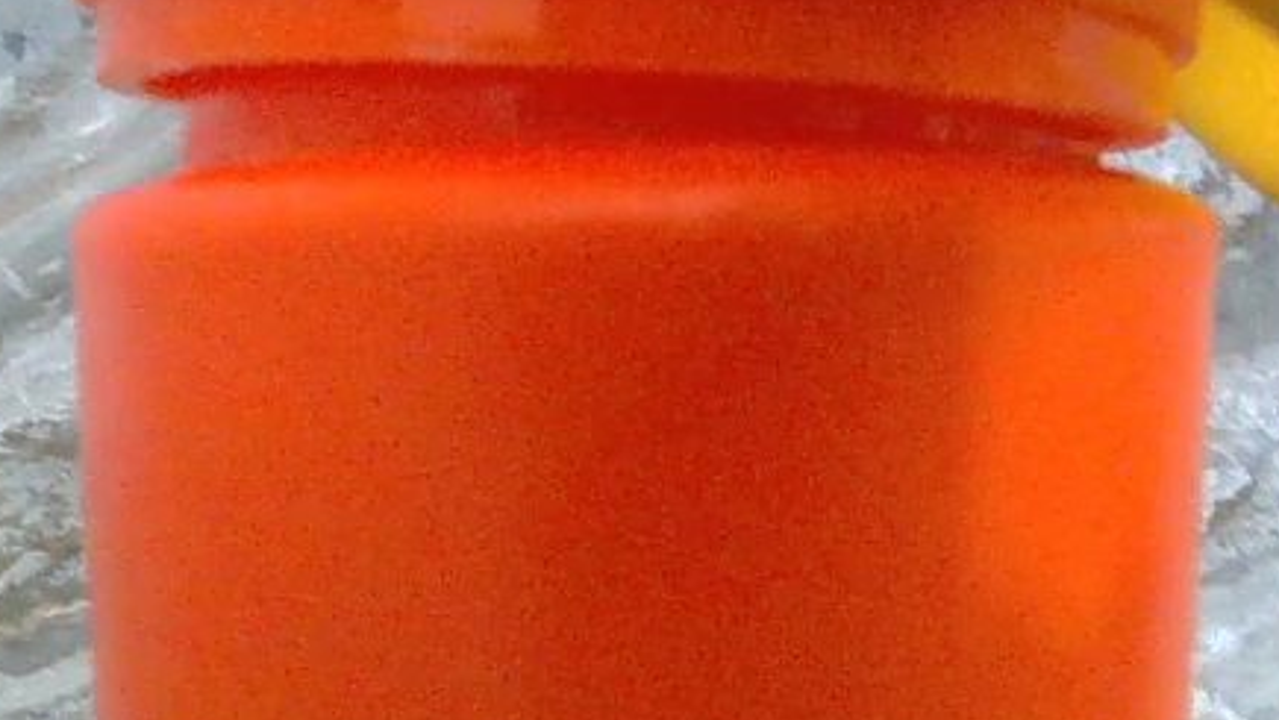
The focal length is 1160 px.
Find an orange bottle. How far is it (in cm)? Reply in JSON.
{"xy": [645, 351], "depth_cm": 4.5}
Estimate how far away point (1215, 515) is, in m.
0.285
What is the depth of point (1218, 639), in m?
0.265
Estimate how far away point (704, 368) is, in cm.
4.5
